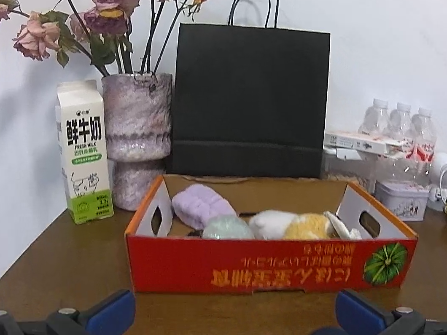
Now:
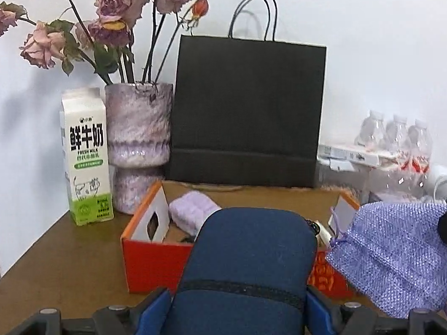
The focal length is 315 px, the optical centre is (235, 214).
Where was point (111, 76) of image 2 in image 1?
[108, 67]
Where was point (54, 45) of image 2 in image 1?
[48, 35]
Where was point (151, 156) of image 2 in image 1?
[152, 149]
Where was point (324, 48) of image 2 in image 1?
[328, 35]
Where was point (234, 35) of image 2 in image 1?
[234, 23]
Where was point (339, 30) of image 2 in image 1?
[339, 22]
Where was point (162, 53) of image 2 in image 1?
[161, 42]
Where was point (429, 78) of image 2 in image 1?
[431, 66]
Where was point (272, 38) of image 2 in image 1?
[274, 25]
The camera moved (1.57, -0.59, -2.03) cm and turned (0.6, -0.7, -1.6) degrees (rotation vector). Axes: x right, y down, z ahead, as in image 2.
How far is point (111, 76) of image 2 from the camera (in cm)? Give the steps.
Same point in image 1: (108, 67)
Lens distortion: too large to triangulate
Depth by eye ≈ 48.2 cm
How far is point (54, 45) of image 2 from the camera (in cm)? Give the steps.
Same point in image 1: (48, 35)
Lens distortion: too large to triangulate
Depth by eye ≈ 35.8 cm
